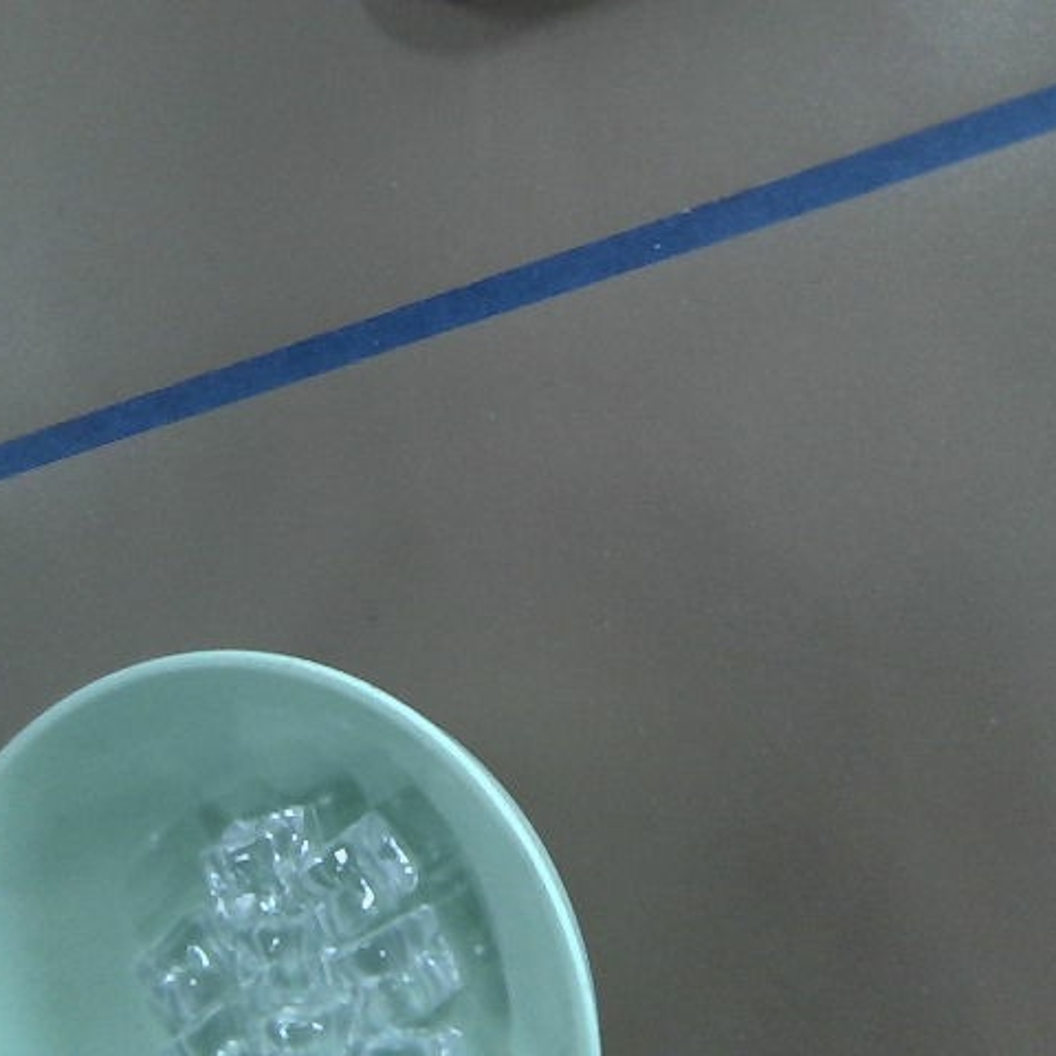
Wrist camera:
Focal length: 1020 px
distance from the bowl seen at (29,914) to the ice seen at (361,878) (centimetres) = 6.9
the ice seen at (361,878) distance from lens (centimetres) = 22.2
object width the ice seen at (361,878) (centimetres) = 2.3
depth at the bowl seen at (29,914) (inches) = 8.3
